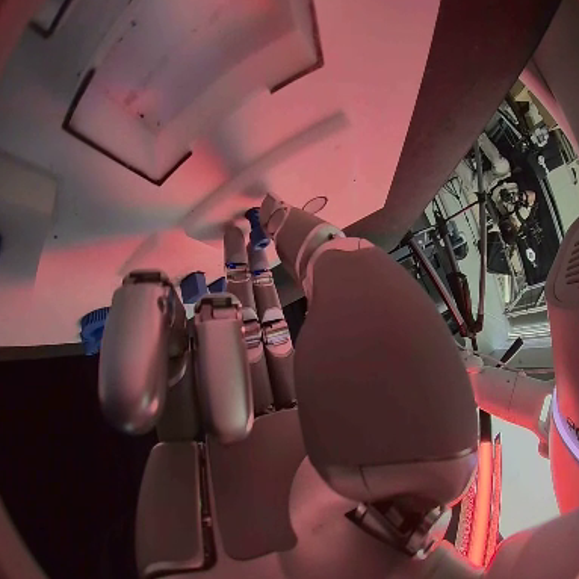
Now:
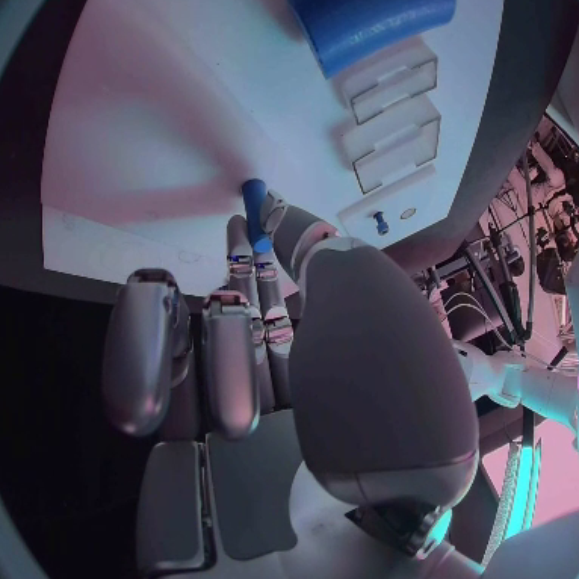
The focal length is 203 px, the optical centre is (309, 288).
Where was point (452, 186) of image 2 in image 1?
[389, 161]
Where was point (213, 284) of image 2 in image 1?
[71, 330]
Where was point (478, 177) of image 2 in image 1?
[428, 150]
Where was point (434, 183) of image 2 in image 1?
[354, 152]
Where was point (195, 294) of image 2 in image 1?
[60, 341]
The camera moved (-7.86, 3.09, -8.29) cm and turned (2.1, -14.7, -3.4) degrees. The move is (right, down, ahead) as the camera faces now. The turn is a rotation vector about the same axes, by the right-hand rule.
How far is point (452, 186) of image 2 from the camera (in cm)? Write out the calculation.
Same point in image 1: (389, 161)
Lens distortion: too large to triangulate
Estimated depth ≈ 21.6 cm
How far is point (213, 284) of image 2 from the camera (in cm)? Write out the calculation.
Same point in image 1: (71, 330)
Lens distortion: too large to triangulate
Estimated depth ≈ 26.1 cm
